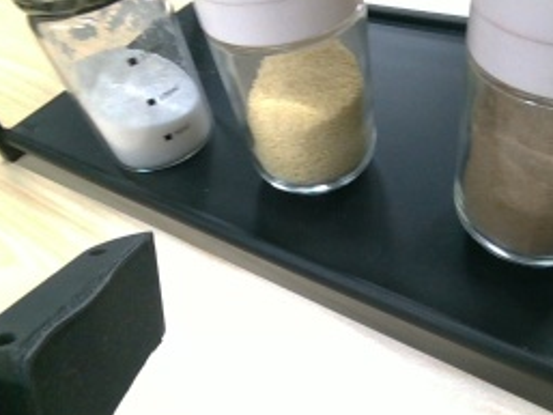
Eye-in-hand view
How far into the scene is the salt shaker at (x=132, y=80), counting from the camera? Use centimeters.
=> 21.0
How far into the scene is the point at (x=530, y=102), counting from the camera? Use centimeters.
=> 11.8
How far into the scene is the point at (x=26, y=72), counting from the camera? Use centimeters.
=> 35.6
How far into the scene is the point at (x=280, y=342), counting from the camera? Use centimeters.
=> 17.4
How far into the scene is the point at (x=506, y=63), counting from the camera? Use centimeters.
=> 11.7
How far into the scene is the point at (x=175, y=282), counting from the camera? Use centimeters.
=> 20.3
